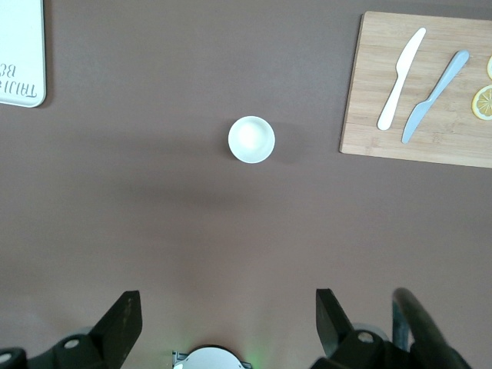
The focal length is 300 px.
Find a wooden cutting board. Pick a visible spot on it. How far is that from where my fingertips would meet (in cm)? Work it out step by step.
Where the fingertips would meet: at (228, 294), depth ≈ 16.4 cm
Wooden cutting board: at (450, 136), depth ≈ 53.3 cm
Forward = object depth - fingertip depth = 53.3 - 16.4 = 36.9 cm
Right of the fingertips ≈ 37.7 cm
Down from the fingertips ≈ -14.9 cm
Distance = √(forward² + right² + down²) = √(36.9² + 37.7² + (-14.9)²) = 54.8 cm
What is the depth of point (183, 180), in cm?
59.0
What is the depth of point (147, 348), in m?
0.70
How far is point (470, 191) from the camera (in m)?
0.57
